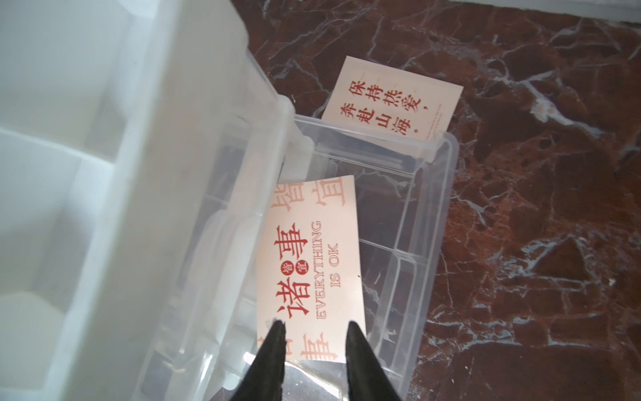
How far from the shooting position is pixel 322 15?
12.21 inches

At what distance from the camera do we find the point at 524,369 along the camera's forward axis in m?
0.218

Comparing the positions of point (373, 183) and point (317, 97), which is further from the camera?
point (317, 97)

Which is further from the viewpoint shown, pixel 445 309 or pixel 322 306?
pixel 445 309

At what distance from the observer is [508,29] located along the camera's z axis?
0.832 feet

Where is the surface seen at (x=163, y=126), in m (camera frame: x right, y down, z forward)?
(-0.047, -0.022, 0.070)

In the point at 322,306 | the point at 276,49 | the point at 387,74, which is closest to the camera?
the point at 322,306

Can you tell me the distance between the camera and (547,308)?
219 millimetres

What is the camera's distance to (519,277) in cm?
22.7

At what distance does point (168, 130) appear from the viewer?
72 mm

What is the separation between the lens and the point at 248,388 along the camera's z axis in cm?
6.1

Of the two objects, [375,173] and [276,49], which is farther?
[276,49]

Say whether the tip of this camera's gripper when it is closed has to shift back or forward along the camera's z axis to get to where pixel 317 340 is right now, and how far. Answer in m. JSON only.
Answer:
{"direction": "forward", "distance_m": 0.097}

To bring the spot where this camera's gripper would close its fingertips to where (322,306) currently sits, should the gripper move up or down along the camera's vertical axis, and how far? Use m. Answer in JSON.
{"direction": "down", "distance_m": 0.033}

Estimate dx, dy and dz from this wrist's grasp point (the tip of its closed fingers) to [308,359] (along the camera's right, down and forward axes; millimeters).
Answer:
(-5, 75, 97)

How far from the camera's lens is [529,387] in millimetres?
216

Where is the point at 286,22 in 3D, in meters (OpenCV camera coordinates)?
(-0.037, -0.240, 0.323)

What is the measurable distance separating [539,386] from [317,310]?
22.6 centimetres

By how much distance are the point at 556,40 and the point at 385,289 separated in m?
0.311

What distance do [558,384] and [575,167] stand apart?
19.5cm

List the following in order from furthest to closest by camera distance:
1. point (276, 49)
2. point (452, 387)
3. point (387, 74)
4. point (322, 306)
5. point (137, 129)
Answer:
point (276, 49) > point (387, 74) > point (452, 387) > point (322, 306) > point (137, 129)

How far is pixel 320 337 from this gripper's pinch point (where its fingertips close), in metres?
0.112

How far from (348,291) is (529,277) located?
7.51 inches

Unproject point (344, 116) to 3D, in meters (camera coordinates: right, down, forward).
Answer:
(0.040, -0.101, 0.286)

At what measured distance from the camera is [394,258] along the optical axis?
0.840 ft

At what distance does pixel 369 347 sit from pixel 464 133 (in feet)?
0.851

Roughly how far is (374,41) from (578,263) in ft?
1.026
